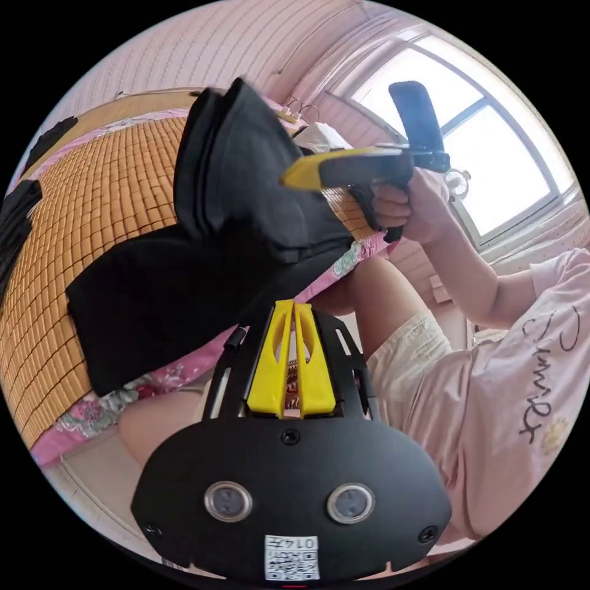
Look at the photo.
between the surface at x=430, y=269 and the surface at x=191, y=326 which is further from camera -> The surface at x=430, y=269.
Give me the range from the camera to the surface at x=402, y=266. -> Approximately 156.4 centimeters.
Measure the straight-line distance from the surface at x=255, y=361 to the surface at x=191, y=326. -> Approximately 19.2 centimeters.
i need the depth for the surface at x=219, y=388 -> Approximately 6.4 centimeters.
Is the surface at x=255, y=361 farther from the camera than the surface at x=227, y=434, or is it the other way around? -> The surface at x=255, y=361.
